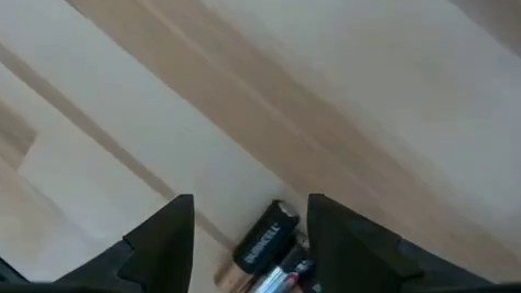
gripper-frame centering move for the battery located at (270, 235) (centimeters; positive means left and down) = (-1.4, 3.5)
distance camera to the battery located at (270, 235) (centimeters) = 15.8
